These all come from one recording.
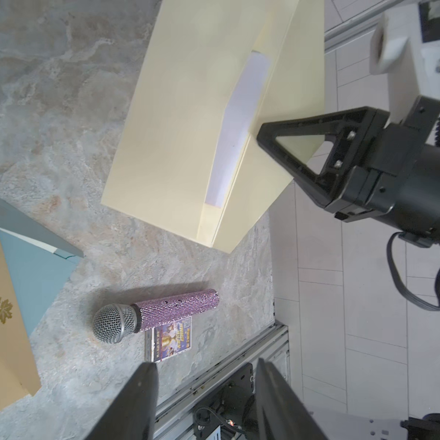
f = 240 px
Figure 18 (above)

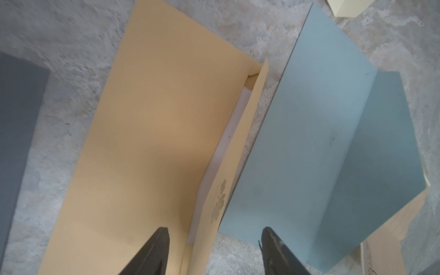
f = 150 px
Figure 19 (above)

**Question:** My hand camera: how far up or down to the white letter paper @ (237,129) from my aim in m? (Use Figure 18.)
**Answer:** up 0.065

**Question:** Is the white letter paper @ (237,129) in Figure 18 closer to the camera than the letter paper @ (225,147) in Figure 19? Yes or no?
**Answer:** No.

